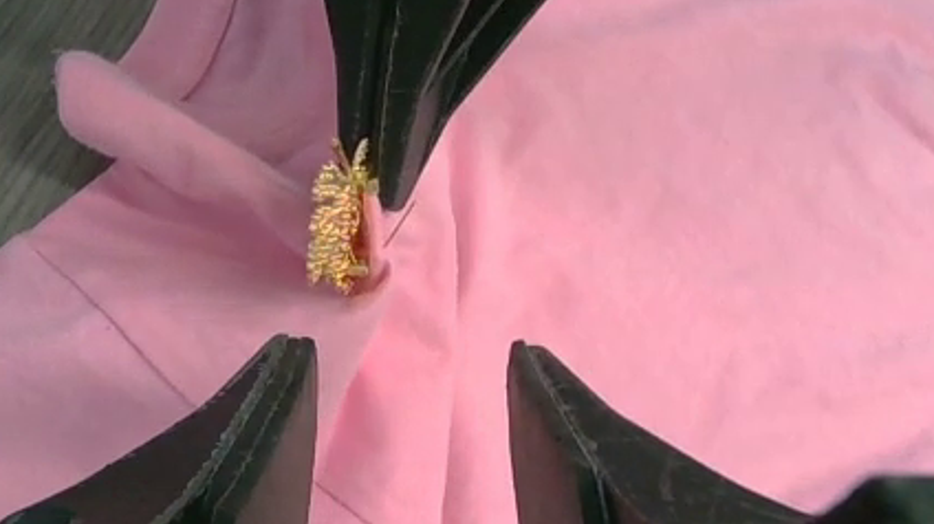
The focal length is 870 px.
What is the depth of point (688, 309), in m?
0.320
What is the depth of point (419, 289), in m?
0.263
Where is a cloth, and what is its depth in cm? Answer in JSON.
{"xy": [805, 197], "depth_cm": 36.1}
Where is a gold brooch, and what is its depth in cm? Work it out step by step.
Pixel: (344, 183)
Opposite edges: (336, 286), (346, 157)
Apparent span = √((346 - 336)² + (286 - 157)²) = 129 px
True span ≈ 3.1 cm
Depth = focal length · true span / apparent span = 870 · 3.1 / 129 = 20.9 cm
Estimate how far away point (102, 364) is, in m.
0.236
